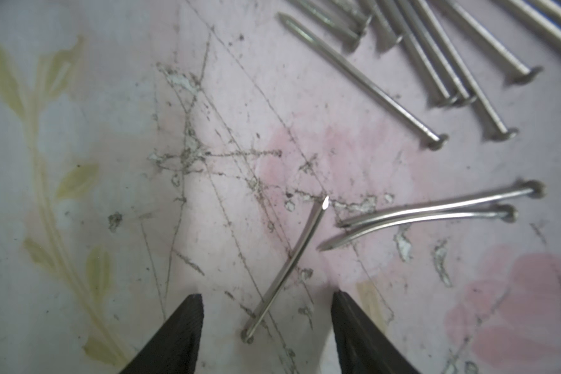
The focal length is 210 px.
The nail at 437,141 — depth in mm? Return JSON.
=> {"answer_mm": 81}
How far do the fingertips need to slide left or right to match up with the nail at 437,141 in mm? Return JSON. Count right as positive.
=> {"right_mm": 65}
in gripper frame, up/down to the nail at 437,141 in mm? Return JSON. Count up as positive.
=> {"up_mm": 65}
